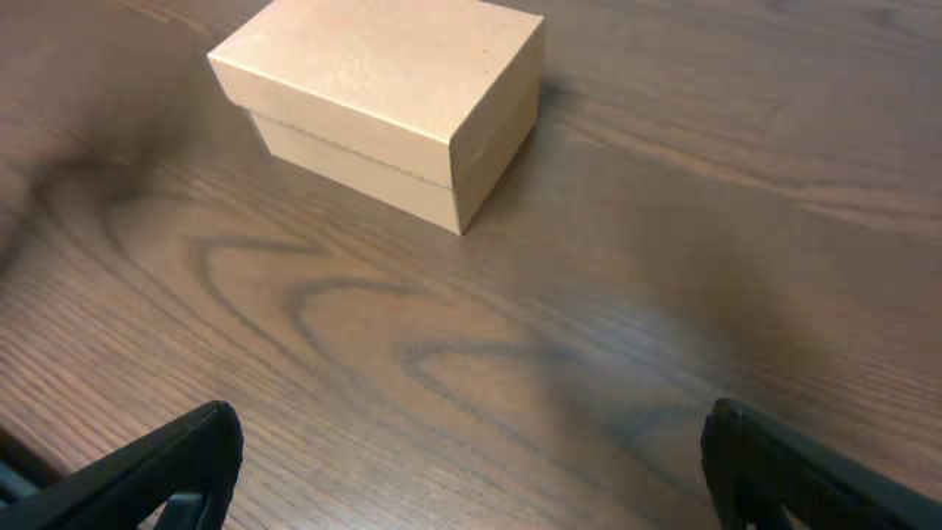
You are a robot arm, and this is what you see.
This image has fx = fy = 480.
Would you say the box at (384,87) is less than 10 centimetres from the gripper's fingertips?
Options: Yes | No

No

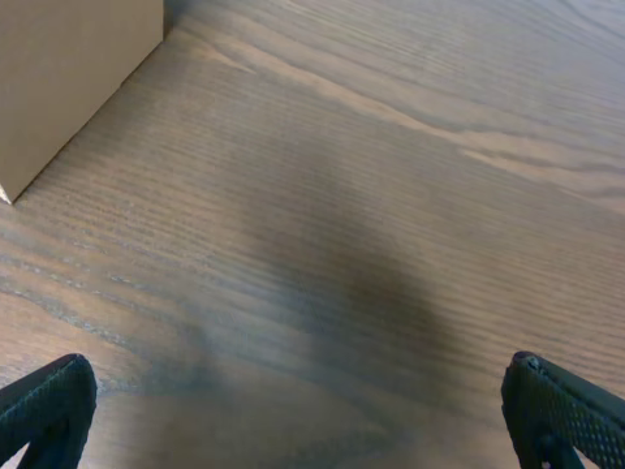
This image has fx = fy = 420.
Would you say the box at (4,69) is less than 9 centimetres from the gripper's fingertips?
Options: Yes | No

No

